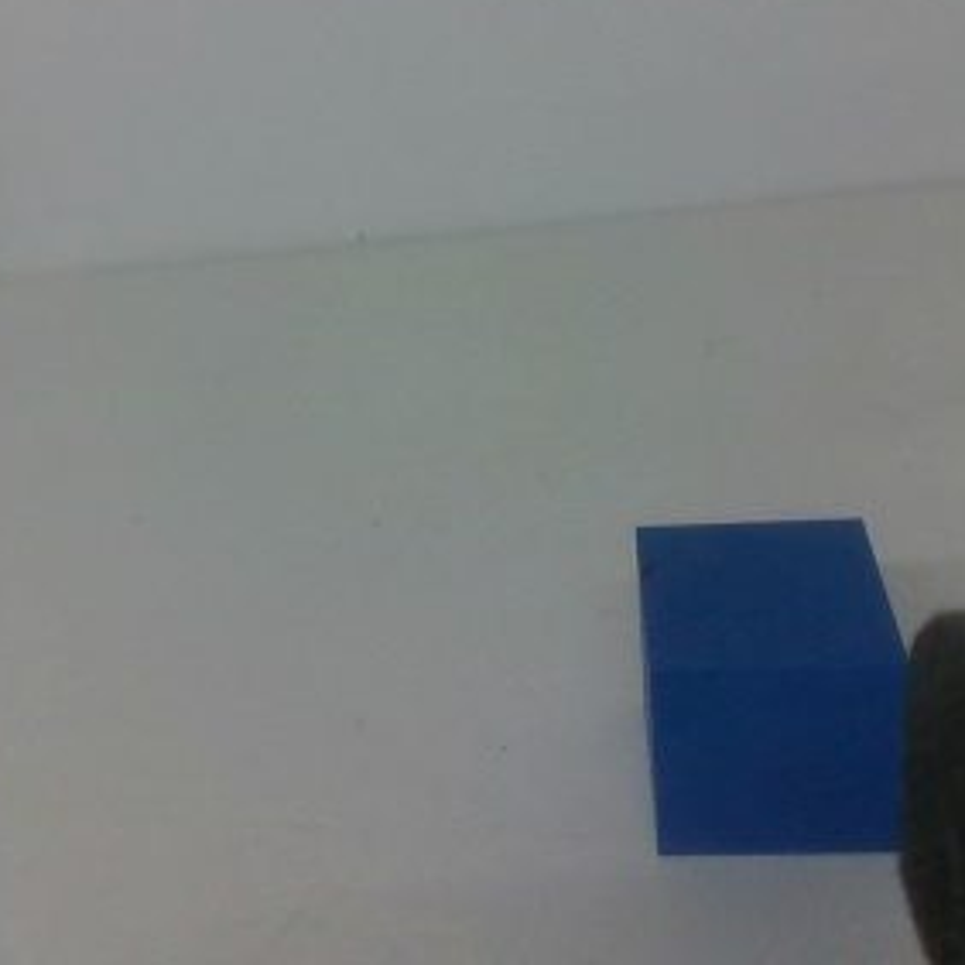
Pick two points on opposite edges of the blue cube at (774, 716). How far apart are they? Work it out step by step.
True span ≈ 6.9 cm
Edge pixels: (768, 526), (780, 854)
Span in pixels = √((780 − 768)² + (854 − 526)²) = 328 px
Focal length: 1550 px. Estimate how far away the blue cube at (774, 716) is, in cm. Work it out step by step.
Distance = focal length × true span / span in pixels = 1550 × 6.9 / 328 = 32.6 cm
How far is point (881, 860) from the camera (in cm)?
32.8
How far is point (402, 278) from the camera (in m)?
0.621
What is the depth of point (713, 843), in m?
0.331
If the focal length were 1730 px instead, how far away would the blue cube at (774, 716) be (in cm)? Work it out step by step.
Distance = focal length × true span / span in pixels = 1730 × 6.9 / 328 = 36.4 cm
